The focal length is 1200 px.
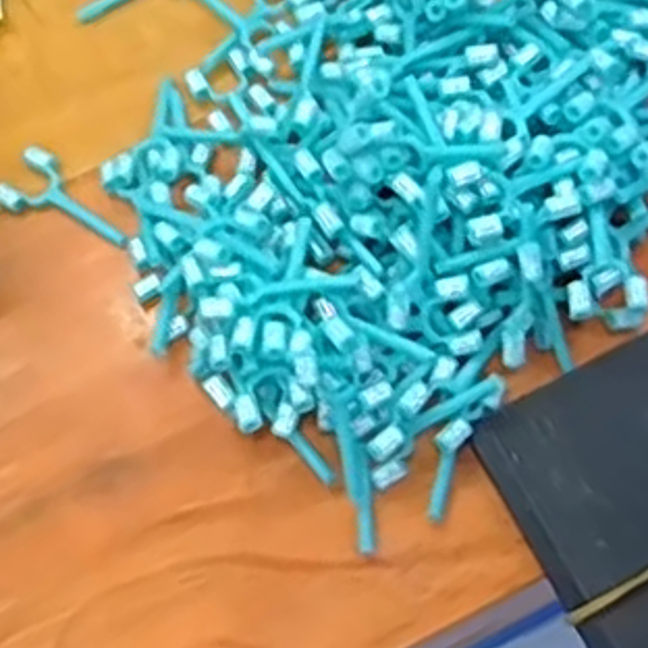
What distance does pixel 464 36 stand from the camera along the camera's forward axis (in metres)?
0.283

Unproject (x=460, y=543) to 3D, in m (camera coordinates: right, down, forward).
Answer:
(0.030, 0.048, 0.258)

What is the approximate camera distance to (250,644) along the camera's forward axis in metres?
0.255

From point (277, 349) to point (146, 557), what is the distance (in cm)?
5.4

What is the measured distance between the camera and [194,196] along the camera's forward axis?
28.1 cm

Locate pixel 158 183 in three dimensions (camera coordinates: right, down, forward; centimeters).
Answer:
(-3.9, -3.3, 28.9)

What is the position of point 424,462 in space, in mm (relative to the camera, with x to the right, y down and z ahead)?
(23, 31, 265)

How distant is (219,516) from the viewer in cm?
26.6

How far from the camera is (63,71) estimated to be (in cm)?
31.5

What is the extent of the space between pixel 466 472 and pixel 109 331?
92mm

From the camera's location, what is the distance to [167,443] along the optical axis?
272mm

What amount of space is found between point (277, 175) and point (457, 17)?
5.7cm

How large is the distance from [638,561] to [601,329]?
0.054 metres

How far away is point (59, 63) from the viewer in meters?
0.316

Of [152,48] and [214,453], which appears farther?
[152,48]

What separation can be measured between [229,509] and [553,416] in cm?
7.5

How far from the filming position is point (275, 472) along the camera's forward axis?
10.58 inches

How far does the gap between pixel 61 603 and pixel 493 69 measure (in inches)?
6.07

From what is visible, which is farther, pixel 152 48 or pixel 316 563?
pixel 152 48

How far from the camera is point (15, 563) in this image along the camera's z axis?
263mm
